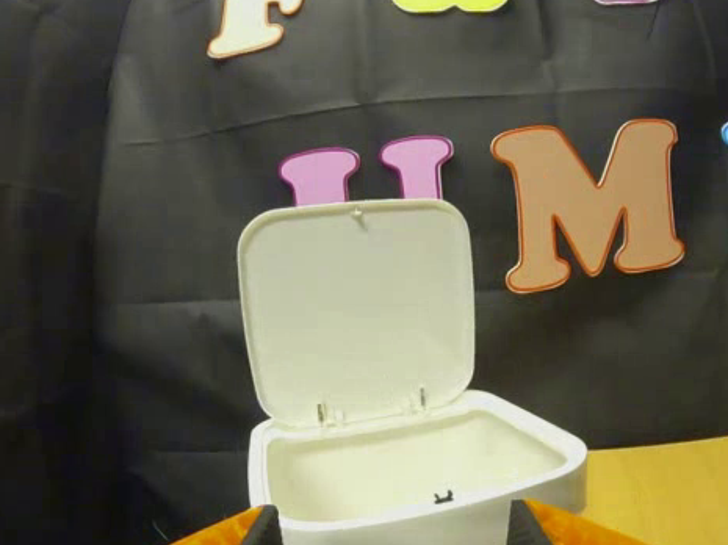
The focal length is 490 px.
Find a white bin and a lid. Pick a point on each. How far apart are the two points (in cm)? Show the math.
White bin: at (396, 456), depth: about 39.2 cm
Lid: at (354, 268), depth: about 37.2 cm
Gap across the image: about 18.3 cm
Depth gap = 39.2 - 37.2 = 2.0 cm
Total distance = sqrt(gap across the image^2 + depth gap^2) = sqrt(18.3^2 + 2.0^2) = 18.4 cm
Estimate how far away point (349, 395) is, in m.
0.382
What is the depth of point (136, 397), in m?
0.899
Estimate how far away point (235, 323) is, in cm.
86.0
